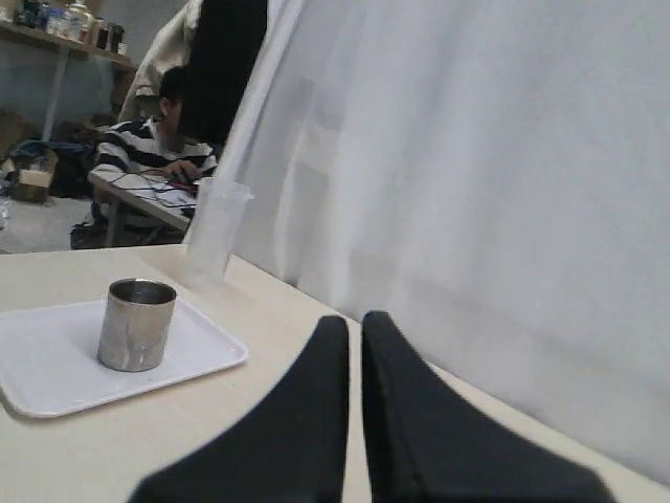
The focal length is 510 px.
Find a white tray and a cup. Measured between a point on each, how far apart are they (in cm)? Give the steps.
White tray: at (52, 374), depth ≈ 53.0 cm
Cup: at (140, 304), depth ≈ 54.6 cm
Gap across the image ≈ 10.7 cm
Depth gap = 54.6 - 53.0 = 1.6 cm
Straight-line distance = sqrt(gap across the image^2 + depth gap^2) = sqrt(10.7^2 + 1.6^2) = 10.8 cm
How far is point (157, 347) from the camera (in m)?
0.577
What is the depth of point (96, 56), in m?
4.750
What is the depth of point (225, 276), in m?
0.928
